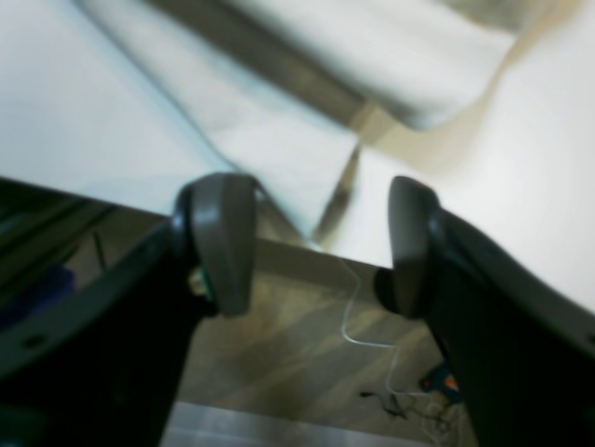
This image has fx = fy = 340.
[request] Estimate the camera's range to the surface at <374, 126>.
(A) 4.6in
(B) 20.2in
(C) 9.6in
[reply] A
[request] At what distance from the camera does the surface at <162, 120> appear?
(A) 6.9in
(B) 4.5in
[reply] B
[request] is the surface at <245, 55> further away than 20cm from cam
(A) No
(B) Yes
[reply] A
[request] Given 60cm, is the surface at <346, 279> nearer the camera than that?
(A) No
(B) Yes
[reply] A
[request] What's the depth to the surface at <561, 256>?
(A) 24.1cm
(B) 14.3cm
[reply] B
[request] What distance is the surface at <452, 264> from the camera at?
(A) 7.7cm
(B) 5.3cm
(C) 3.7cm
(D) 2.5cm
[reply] A
